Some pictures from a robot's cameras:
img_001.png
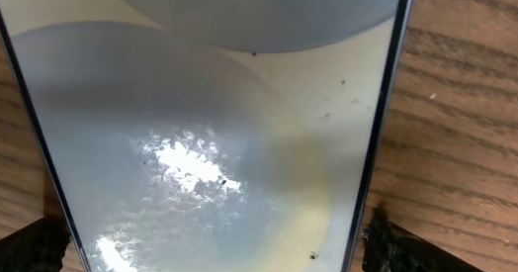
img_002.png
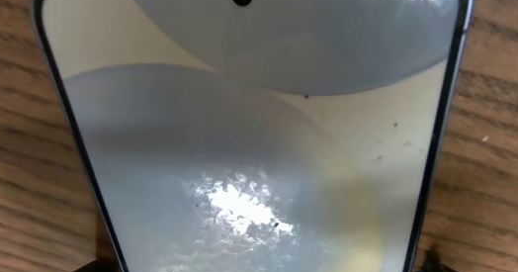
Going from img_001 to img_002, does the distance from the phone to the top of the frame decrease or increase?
increase
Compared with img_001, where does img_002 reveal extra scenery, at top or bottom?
top
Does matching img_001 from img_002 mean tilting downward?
yes
